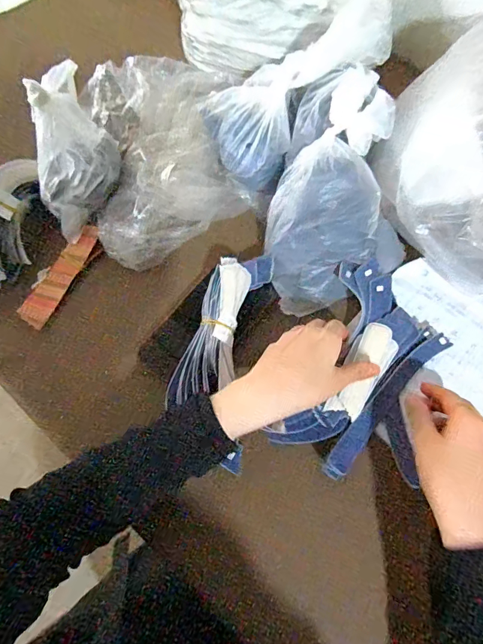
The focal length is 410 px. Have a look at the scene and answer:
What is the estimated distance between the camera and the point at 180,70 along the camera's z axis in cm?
49.7

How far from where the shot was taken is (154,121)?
20.30 inches

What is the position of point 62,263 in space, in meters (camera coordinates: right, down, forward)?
(-0.199, -0.065, 0.462)

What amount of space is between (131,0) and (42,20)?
0.141 metres

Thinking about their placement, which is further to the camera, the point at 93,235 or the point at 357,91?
the point at 93,235

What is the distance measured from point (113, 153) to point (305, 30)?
28.5 cm

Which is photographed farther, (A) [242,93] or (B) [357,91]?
(A) [242,93]

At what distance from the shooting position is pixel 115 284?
46.8cm

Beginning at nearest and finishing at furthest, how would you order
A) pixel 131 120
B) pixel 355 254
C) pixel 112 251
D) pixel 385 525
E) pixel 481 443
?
pixel 481 443
pixel 385 525
pixel 355 254
pixel 112 251
pixel 131 120

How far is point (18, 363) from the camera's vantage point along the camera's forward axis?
419 millimetres

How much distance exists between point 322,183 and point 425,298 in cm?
17.7

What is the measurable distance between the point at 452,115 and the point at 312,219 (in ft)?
0.489

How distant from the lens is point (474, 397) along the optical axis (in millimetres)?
401

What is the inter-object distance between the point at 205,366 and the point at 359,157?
25.0 centimetres

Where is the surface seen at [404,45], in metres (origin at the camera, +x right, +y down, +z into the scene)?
(0.234, -0.398, 0.578)

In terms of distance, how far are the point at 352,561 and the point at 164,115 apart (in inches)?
21.11

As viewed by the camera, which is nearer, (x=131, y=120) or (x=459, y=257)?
(x=459, y=257)

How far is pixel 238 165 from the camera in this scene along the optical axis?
473 mm

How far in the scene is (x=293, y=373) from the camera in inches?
13.33

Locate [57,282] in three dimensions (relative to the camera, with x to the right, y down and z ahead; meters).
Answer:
(-0.202, -0.043, 0.456)

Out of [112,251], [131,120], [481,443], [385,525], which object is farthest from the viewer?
[131,120]

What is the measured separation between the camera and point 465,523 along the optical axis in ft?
0.916

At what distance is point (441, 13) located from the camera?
20.95 inches
